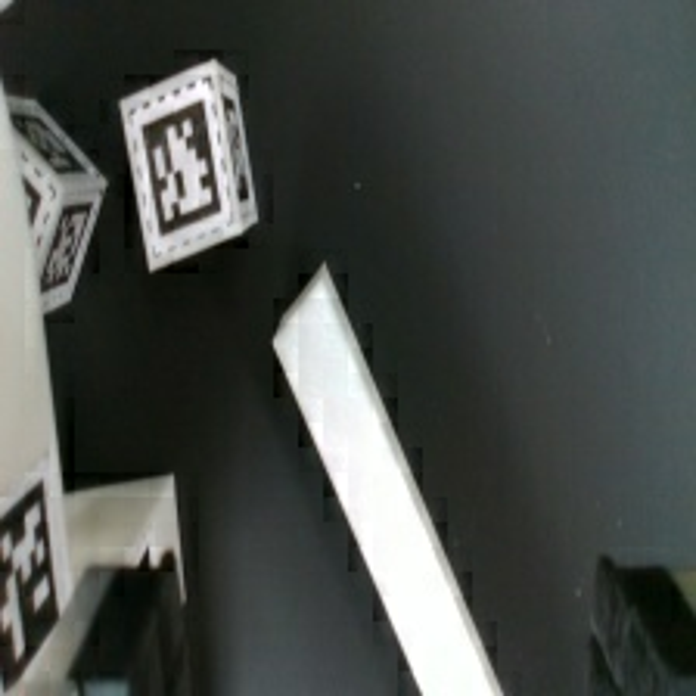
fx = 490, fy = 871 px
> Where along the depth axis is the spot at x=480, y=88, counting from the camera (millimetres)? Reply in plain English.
The distance from the camera to the spot at x=480, y=88 is 183 mm.
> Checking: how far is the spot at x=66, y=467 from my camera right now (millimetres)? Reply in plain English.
The distance between the lens and the spot at x=66, y=467 is 194 mm.
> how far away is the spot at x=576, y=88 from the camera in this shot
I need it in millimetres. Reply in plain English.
The distance from the camera to the spot at x=576, y=88 is 184 mm.
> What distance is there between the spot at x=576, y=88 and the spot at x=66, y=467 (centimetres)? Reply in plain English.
From the spot at x=576, y=88 to the spot at x=66, y=467 it is 21.2 cm.
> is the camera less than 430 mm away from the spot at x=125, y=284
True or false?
true
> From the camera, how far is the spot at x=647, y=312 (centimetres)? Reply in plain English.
Seen from the camera, the spot at x=647, y=312 lies at a depth of 19.3 cm.
